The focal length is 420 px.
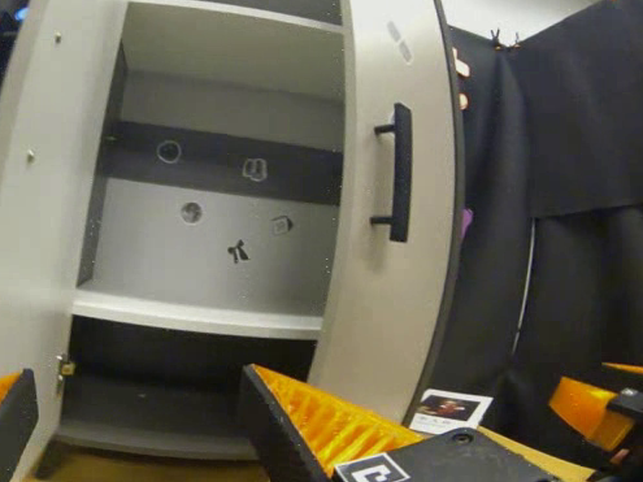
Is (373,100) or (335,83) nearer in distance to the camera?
(373,100)

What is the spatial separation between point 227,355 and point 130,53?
59.7cm

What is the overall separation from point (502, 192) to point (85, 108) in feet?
4.224

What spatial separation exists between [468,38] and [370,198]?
4.069ft

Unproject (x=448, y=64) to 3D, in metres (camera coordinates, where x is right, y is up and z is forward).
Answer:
(0.201, 0.258, 0.523)

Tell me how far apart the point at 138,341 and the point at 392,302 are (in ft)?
1.388

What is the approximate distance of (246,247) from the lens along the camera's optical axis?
0.730 metres

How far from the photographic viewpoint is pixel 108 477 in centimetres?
46.4

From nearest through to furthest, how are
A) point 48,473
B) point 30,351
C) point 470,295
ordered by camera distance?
point 30,351
point 48,473
point 470,295

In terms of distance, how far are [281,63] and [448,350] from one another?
1054 mm

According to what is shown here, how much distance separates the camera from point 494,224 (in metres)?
1.280

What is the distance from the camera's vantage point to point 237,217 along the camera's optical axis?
0.717m

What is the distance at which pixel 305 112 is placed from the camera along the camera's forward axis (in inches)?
29.65

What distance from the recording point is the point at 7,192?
0.520 feet

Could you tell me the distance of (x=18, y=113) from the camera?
6.08 inches

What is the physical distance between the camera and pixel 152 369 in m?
0.646

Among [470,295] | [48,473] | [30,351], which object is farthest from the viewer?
[470,295]

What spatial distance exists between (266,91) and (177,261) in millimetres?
383

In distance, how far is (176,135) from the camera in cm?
66.0

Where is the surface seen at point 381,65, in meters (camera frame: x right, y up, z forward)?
(0.085, 0.220, 0.450)

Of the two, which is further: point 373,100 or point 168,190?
point 168,190

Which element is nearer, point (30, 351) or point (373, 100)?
point (30, 351)

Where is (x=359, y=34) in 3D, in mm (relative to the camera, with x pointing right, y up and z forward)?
(64, 259, 434)
